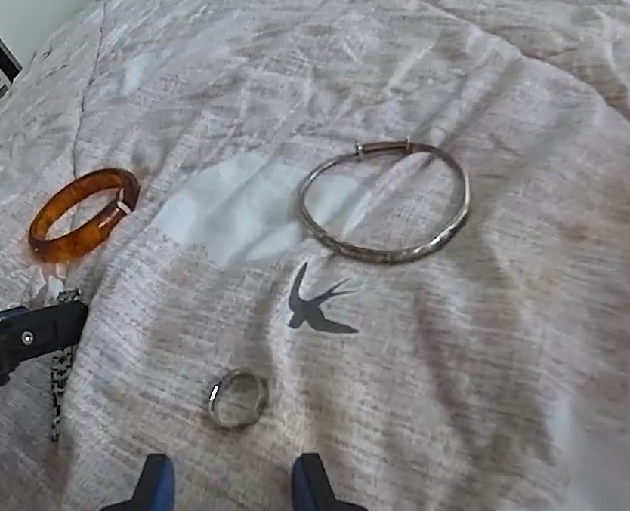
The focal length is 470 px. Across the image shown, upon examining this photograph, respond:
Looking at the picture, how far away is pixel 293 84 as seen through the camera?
0.26 meters

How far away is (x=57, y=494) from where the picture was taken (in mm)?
141

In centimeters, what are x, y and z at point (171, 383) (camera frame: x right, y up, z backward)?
(-4.9, -4.4, -15.1)

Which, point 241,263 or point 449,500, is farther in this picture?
point 241,263

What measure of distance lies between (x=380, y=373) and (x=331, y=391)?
0.01 m

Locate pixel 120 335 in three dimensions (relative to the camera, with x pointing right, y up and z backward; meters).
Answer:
(-0.074, -0.029, -0.165)

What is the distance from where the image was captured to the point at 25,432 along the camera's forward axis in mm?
163

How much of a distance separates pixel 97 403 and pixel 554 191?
18.6 centimetres

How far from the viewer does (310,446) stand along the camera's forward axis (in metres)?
0.12

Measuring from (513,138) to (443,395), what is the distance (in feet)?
0.39

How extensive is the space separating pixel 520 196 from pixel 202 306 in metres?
0.13

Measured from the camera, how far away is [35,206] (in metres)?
0.27

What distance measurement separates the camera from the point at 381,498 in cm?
11.0

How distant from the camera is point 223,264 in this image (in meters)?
0.18

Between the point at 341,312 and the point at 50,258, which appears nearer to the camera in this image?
the point at 341,312

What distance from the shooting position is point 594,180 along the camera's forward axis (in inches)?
6.11

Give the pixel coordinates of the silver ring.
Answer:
(236, 398)

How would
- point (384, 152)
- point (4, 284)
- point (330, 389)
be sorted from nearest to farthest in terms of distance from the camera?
1. point (330, 389)
2. point (384, 152)
3. point (4, 284)
